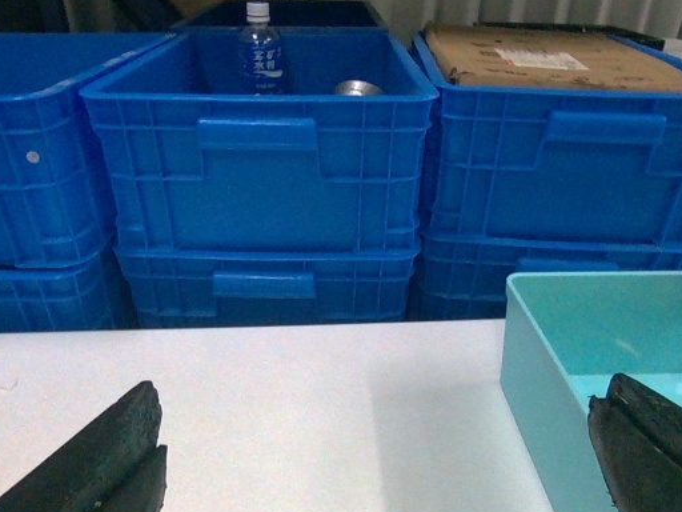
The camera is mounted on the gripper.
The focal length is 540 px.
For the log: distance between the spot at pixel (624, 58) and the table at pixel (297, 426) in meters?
0.624 meters.
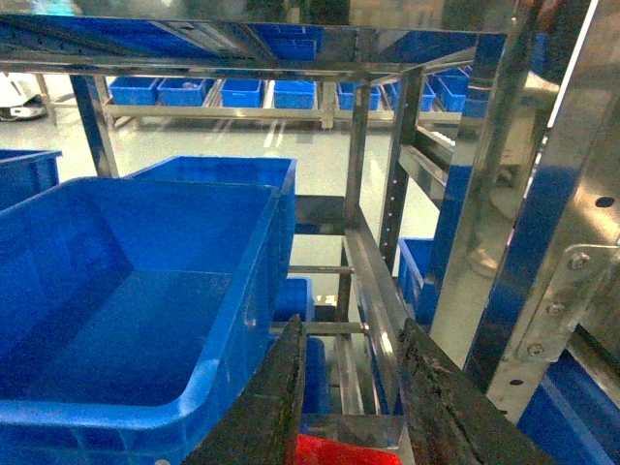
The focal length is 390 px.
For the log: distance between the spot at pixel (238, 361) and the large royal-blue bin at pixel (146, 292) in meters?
0.360 meters.
